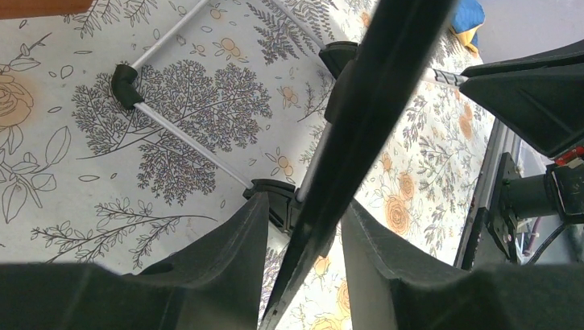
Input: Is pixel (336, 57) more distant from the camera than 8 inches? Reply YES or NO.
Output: YES
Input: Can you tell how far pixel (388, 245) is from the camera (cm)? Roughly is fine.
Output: The camera is 9 centimeters from pixel (388, 245).
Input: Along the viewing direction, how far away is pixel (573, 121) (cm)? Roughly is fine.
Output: 22 centimeters from the camera.
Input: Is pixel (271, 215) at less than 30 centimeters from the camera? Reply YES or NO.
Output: YES
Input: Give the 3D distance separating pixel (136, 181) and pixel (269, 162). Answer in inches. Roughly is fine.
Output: I get 4 inches.
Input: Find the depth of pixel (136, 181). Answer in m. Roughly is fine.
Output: It's 0.19 meters away.
